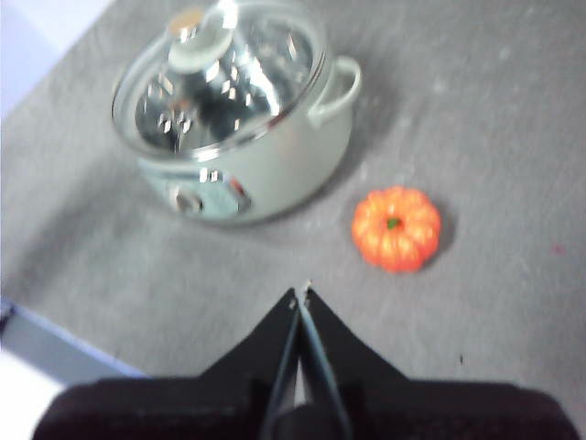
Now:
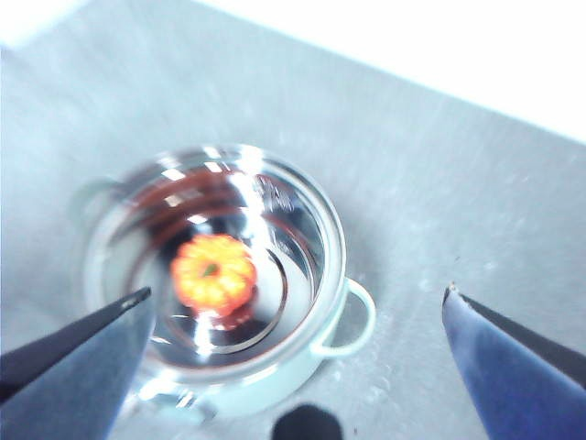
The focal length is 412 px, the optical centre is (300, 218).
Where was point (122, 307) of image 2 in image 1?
on the gripper
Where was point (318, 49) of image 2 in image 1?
out of view
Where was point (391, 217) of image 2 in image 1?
[399, 47]
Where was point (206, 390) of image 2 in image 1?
[225, 152]
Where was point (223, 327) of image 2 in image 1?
hidden
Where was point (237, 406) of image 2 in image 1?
[266, 186]
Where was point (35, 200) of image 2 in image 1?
[108, 127]
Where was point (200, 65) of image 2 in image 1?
out of view
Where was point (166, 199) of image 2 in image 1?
hidden
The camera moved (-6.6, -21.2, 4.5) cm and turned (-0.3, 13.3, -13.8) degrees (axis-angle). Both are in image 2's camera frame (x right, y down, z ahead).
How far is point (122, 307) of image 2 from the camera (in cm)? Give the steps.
Same point in image 1: it moves with the camera, so can't triangulate
Depth by eye ≈ 10.9 cm
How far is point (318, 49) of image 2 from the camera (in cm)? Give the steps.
Same point in image 1: out of view, so can't triangulate
Depth by eye ≈ 71.1 cm
